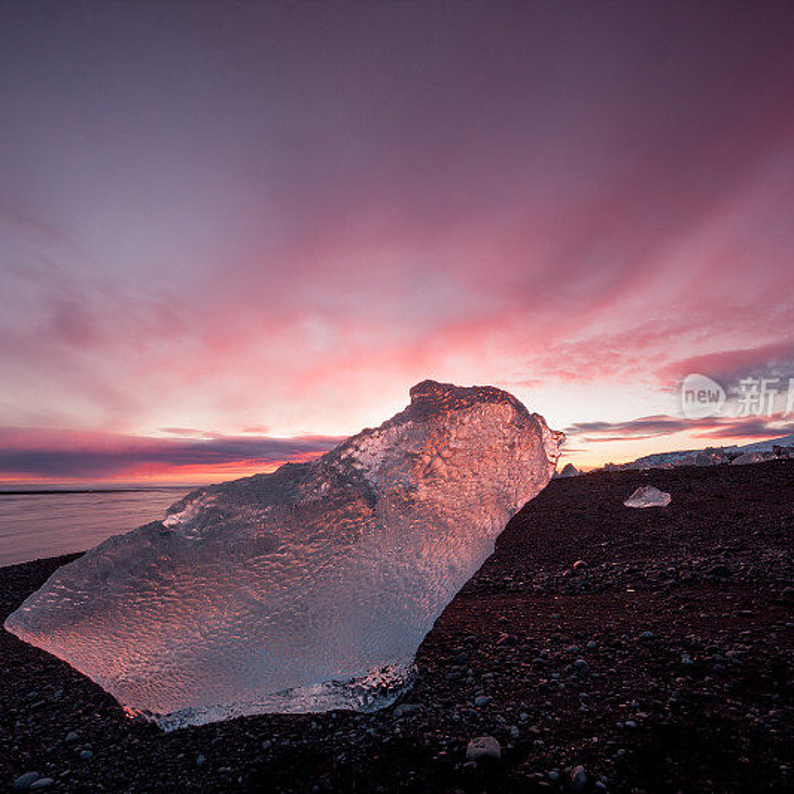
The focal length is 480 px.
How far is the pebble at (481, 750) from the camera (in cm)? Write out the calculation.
Endpoints: (465, 749), (501, 749)
Physical span ≈ 20.0 cm
Span in the image = 501 - 465 = 36 px
Depth = focal length × physical span / span in the image = 480 × 20.0 / 36 = 266.7 cm
